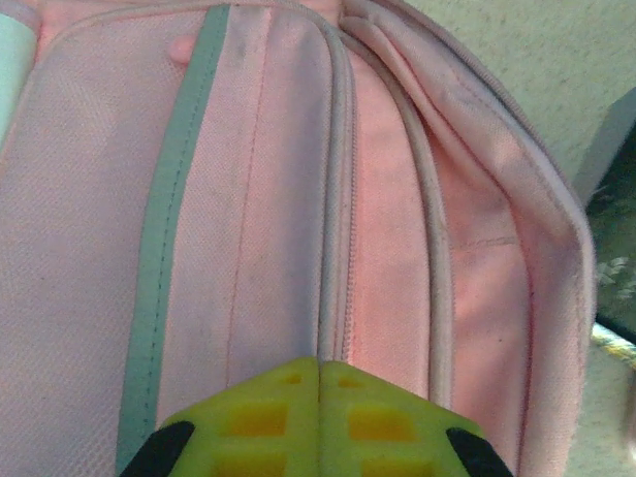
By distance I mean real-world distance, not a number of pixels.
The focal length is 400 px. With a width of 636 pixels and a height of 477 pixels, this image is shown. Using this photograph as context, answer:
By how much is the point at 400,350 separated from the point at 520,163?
0.240 ft

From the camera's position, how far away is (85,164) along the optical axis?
136 millimetres

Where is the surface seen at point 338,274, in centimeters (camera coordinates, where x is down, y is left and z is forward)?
(1.0, -0.5, 10.9)

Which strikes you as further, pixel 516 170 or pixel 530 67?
pixel 530 67

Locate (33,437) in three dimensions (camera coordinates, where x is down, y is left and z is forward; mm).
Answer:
(51, 73, 102)

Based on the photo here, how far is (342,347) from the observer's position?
103 millimetres

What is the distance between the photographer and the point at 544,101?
1.120 ft

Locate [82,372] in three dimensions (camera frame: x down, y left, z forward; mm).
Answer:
(37, 65, 109)

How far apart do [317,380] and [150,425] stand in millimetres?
47

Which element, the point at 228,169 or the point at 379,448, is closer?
the point at 379,448

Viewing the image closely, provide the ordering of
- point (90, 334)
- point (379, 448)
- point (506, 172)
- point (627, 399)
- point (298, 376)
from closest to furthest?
point (379, 448)
point (298, 376)
point (90, 334)
point (506, 172)
point (627, 399)

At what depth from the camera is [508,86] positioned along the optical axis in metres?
0.336

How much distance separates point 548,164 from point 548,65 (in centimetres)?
28.5

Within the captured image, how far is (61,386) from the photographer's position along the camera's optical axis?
10.8cm

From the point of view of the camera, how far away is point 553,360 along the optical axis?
0.393 ft

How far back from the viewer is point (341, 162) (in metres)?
0.123

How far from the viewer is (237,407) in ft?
0.230

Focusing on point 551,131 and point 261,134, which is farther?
point 551,131

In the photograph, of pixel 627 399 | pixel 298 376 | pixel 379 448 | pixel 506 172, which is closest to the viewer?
pixel 379 448

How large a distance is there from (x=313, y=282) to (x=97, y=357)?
0.211 ft

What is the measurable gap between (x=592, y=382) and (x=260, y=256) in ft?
1.014

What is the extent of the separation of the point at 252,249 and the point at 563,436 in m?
0.104

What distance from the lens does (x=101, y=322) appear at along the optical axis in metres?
0.115
